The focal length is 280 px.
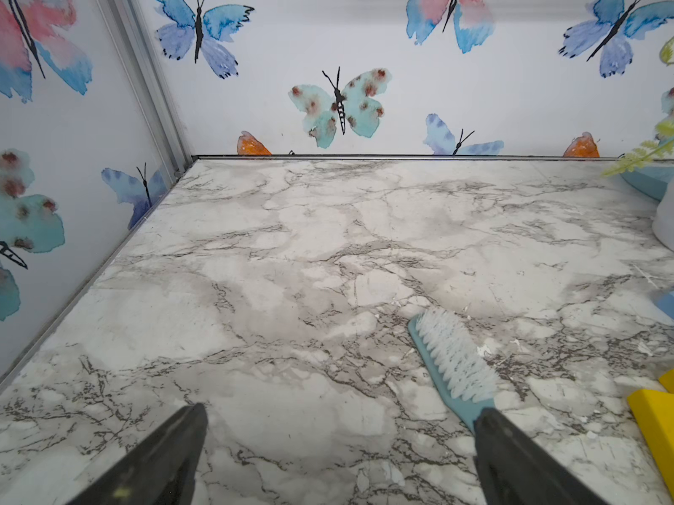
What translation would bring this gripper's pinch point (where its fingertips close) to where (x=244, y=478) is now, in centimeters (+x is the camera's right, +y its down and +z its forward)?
(-5.3, 7.0, 6.6)

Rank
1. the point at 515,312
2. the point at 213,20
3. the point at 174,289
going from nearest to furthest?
the point at 515,312 < the point at 174,289 < the point at 213,20

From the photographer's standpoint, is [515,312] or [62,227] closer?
[515,312]

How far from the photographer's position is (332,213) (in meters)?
0.344

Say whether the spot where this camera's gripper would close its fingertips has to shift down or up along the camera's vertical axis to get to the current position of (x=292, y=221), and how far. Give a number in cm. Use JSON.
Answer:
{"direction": "up", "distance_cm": 8.5}

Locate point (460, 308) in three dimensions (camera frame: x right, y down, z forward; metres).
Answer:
(0.105, 0.045, 0.243)

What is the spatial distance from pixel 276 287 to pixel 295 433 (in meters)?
0.118

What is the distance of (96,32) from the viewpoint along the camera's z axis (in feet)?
1.132

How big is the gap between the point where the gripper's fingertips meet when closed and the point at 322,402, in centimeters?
10.5

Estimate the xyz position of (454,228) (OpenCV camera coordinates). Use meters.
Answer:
(0.132, -0.025, 0.320)

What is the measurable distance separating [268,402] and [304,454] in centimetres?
3.9

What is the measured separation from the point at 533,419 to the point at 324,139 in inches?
16.56

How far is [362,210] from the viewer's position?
34.8 cm

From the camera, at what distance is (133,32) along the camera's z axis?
14.72 inches

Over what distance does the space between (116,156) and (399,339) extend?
41.4 centimetres

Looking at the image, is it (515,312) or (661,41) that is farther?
(661,41)

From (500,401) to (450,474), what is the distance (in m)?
0.058

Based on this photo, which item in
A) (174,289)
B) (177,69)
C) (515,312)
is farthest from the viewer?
(177,69)

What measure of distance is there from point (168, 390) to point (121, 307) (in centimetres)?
9.8

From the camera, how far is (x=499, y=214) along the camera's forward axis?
33.8cm

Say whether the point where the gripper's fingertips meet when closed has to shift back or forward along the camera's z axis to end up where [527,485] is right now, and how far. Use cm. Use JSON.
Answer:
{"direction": "back", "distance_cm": 2.6}

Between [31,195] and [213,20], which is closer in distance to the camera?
[31,195]

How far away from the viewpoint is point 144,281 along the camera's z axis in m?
0.269

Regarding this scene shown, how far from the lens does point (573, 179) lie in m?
0.398

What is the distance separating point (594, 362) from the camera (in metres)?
0.209

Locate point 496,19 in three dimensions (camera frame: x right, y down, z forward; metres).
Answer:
(0.205, -0.281, 0.372)

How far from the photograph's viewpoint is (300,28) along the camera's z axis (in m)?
0.378
